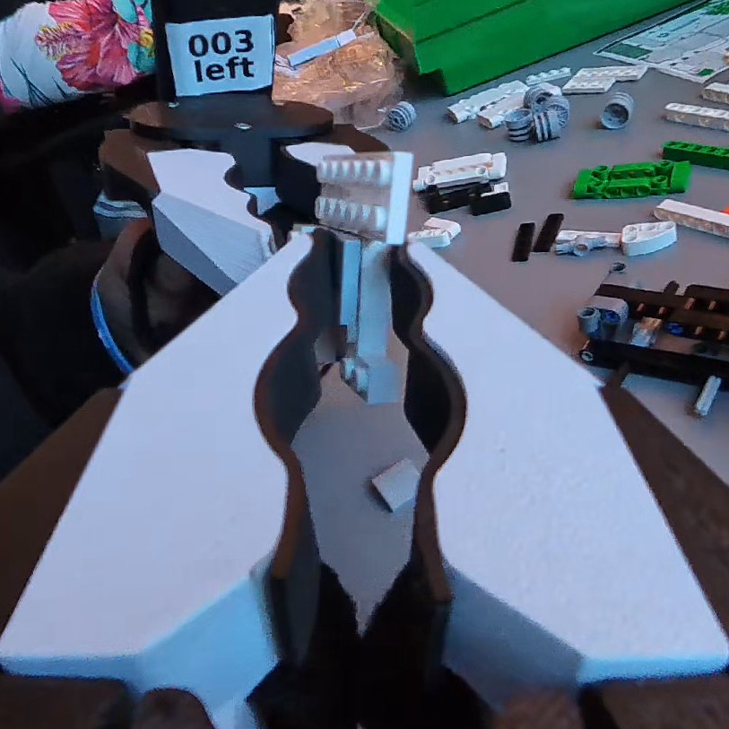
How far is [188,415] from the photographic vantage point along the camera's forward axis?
91 millimetres

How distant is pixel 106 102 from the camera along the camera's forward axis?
1038 mm

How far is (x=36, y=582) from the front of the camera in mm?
72

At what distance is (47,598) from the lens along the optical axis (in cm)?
7.0

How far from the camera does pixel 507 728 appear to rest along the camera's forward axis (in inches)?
2.36
